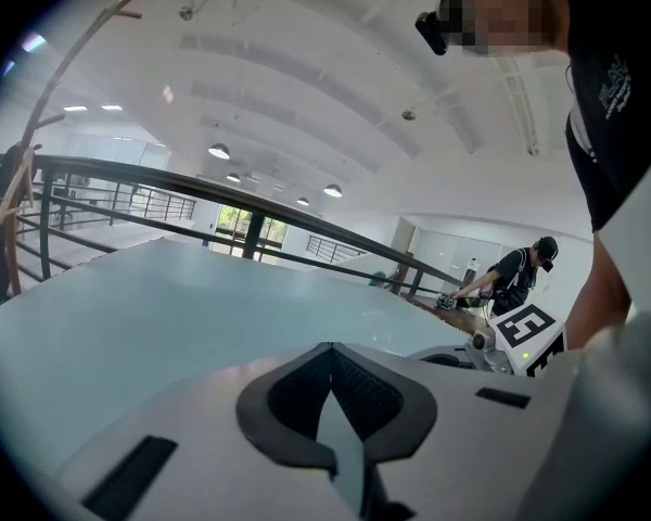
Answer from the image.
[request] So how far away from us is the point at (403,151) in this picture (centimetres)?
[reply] 346.9 cm
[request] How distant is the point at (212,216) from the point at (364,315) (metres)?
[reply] 6.448 m
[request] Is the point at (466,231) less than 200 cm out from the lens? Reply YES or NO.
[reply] NO
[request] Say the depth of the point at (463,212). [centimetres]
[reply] 253.1 cm
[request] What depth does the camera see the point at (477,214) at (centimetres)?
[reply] 229.7 cm
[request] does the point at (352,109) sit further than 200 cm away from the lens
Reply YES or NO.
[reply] YES
